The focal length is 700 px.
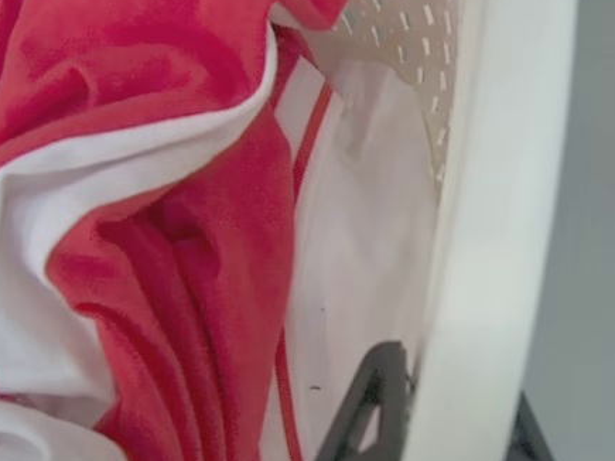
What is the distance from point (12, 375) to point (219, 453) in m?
0.05

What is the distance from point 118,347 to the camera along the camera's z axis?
0.15 meters

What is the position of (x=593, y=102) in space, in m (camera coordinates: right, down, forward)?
(0.093, -0.042, 0.214)

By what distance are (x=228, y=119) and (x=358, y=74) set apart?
0.219 feet

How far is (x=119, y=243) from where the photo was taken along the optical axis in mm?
149

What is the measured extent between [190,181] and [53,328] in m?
0.04

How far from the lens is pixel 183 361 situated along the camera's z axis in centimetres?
15.5

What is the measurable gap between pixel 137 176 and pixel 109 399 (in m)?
0.05

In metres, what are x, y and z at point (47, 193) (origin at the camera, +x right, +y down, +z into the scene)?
(-0.048, -0.007, 0.139)

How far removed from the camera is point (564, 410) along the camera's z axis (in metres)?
0.20

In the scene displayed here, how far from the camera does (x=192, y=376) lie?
0.16m

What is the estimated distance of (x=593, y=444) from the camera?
0.20 m

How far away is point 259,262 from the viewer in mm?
159

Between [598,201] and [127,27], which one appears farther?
[598,201]

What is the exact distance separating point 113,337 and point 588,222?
5.66 inches

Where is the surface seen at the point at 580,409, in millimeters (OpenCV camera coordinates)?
(84, 56, 202)

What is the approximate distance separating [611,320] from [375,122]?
97mm

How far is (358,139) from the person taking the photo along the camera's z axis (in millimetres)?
183

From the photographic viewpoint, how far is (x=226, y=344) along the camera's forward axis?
15.9 centimetres

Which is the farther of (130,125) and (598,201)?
(598,201)

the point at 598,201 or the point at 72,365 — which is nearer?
the point at 72,365
